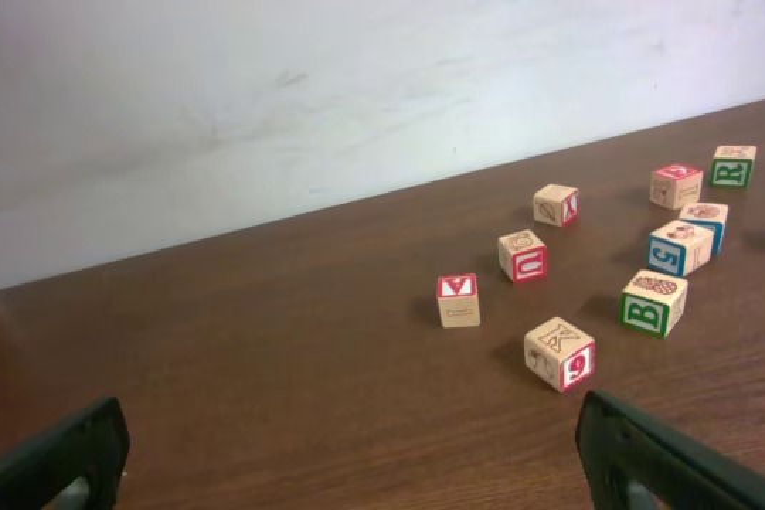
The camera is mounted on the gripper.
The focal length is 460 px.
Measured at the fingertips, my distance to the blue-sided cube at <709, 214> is 394 mm.
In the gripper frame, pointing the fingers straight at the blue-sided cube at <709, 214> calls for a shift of 281 mm right and 58 mm down.
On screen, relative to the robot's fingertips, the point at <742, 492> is lower.
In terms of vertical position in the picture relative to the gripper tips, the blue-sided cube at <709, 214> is further up.
